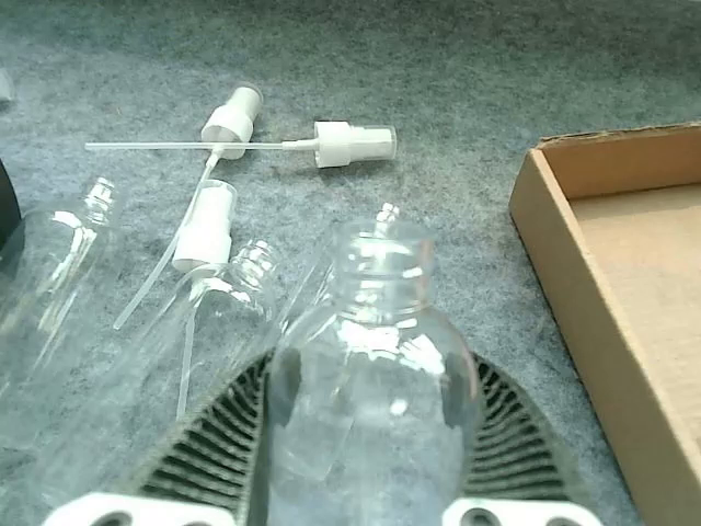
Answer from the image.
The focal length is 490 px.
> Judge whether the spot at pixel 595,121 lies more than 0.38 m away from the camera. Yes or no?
No.
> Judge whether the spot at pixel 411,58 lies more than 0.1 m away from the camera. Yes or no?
Yes.
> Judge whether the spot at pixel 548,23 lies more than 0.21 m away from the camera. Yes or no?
Yes.
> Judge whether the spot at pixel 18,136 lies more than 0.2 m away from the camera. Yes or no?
Yes.
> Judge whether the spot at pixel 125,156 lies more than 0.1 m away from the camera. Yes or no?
Yes.
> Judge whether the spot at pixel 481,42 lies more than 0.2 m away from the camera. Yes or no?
Yes.
